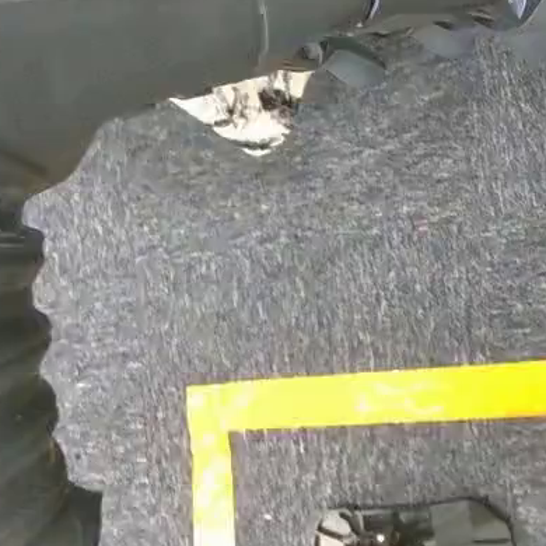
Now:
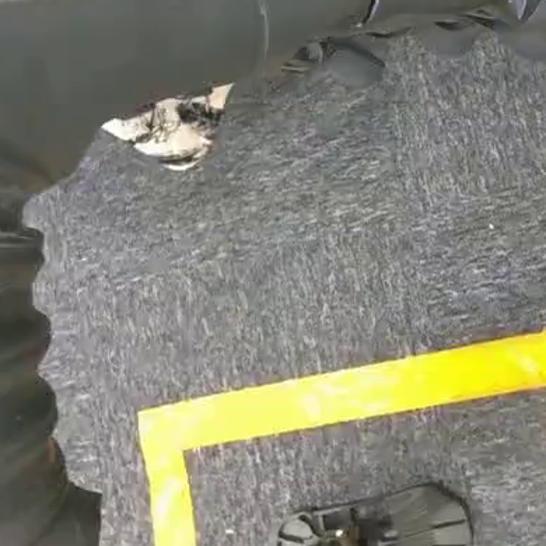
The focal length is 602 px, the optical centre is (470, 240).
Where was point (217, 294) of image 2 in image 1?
[275, 279]
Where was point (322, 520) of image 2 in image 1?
[363, 520]
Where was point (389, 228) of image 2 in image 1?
[457, 231]
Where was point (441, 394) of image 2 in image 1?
[496, 407]
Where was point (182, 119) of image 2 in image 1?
[264, 106]
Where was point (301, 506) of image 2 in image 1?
[342, 502]
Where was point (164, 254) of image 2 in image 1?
[225, 232]
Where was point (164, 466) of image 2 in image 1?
[209, 444]
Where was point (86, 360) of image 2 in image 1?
[139, 329]
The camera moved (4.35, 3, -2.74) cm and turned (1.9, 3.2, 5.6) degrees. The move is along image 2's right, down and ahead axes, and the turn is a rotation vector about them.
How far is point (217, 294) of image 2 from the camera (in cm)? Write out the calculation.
Match in image 1: (275, 279)
Lens distortion: small
With the camera's turn undone = (275, 279) rotated by (-1.9, -3.2, -5.6) degrees = (242, 321)
Disparity in y = 321 - 294 = 27 px
Pixels from centre = 321 - 240 = 81 px
Depth = (focal length * move down - pixels from centre * move ahead) / disparity = (602 * 3 - 81 * (-2.74)) / 27 = (1806 - (-221.94)) / 27 = 2027.94 / 27 = 75.1 cm
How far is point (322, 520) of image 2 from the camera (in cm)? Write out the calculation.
Match in image 1: (363, 520)
Lens distortion: small
With the camera's turn undone = (363, 520) rotated by (-1.9, -3.2, -5.6) degrees = (356, 559)
Disparity in y = 559 - 520 = 39 px
Pixels from centre = 559 - 240 = 319 px
Depth = (focal length * move down - pixels from centre * move ahead) / disparity = (602 * 3 - 319 * (-2.74)) / 39 = (1806 - (-874.06)) / 39 = 2680.06 / 39 = 68.7 cm
